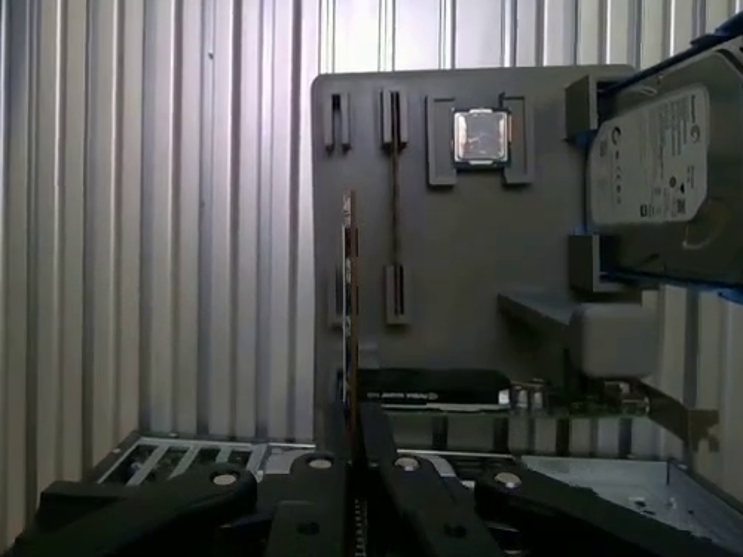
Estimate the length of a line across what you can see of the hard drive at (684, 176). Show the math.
Physical size ≈ 9.8 cm
Opposite edges: (684, 63), (684, 279)
Size in the image = 279 − 63 = 216 px
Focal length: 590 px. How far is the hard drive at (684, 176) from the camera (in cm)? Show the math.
Depth = focal length × physical size ÷ size in the image = 590 × 9.8 ÷ 216 = 26.8 cm
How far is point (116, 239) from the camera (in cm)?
39.1
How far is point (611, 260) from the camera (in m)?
0.333
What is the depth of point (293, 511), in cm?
9.3
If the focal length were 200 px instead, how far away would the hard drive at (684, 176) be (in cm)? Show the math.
Depth = focal length × physical size ÷ size in the image = 200 × 9.8 ÷ 216 = 9.1 cm
